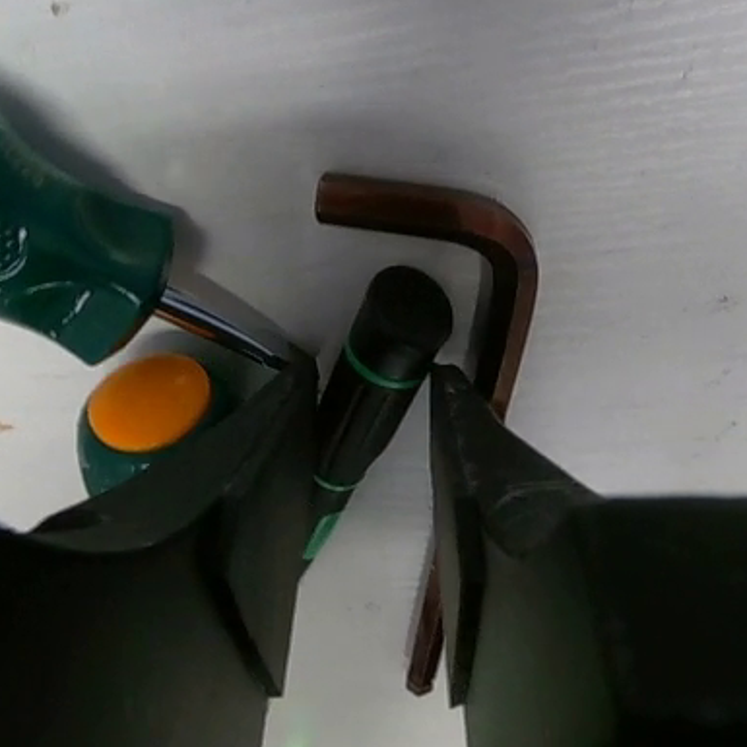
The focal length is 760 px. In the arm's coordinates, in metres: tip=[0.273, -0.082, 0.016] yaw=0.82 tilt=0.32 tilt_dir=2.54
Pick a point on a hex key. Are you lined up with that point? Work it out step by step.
Hex key: at (377, 204)
Spot straight below the gripper: (371, 380)
Error right in the image ≈ 0.002 m
Error up in the image ≈ 0.037 m
Image right, in the arm's axes = (cos(yaw), sin(yaw)) = (cos(0.82), sin(0.82)) = (0.682, 0.731)
Image up, in the arm's axes = (-sin(yaw), cos(yaw)) = (-0.731, 0.682)
Move = error right * image right + error up * image up = 0.002 * (0.682, 0.731) + 0.037 * (-0.731, 0.682) = (-0.026, 0.027) m
New position = tip + move = (0.273, -0.082) + (-0.026, 0.027) = (0.247, -0.055) m
Distance to move = sqrt((-0.026)^2 + 0.027^2) = 0.037 m
Lined up (within 0.02 m)? 0.037 >= 0.02, so no
